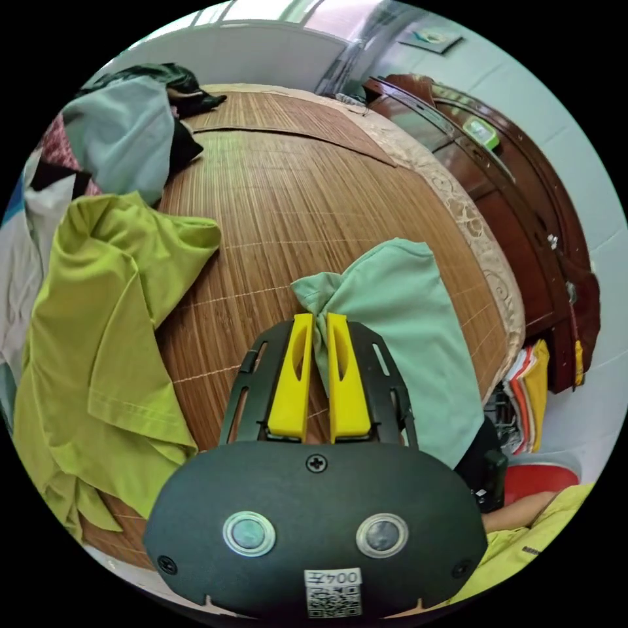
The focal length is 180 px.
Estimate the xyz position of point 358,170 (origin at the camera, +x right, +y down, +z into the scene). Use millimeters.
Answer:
(185, -678, 661)

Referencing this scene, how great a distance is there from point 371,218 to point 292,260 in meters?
0.358

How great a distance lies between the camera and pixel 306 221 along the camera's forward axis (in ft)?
1.483

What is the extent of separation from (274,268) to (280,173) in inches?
15.05

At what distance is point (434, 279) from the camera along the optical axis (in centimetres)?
52.7

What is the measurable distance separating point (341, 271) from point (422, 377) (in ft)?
1.113

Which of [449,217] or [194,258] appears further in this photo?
[449,217]

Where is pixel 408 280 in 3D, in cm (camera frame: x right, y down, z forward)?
(25.0, -10.9, 46.7)

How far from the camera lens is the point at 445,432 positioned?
400mm

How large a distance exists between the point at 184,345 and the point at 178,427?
0.141m

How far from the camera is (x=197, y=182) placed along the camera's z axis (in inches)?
14.51

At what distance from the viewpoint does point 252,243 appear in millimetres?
379

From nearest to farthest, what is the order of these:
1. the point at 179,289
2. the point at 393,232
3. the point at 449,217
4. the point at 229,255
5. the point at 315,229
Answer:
the point at 179,289 → the point at 229,255 → the point at 315,229 → the point at 393,232 → the point at 449,217

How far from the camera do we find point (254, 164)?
45.6cm

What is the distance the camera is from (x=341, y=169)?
24.03 inches

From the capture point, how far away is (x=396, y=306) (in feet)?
1.411

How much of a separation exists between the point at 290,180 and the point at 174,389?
24.73 inches

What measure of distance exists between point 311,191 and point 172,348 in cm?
56.2

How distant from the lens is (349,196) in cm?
56.0

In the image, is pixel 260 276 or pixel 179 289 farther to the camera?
pixel 260 276

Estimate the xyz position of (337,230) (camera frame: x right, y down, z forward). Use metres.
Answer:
(0.056, -0.252, 0.484)

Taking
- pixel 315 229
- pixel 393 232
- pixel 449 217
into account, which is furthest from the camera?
pixel 449 217

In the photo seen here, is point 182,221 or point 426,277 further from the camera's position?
point 426,277
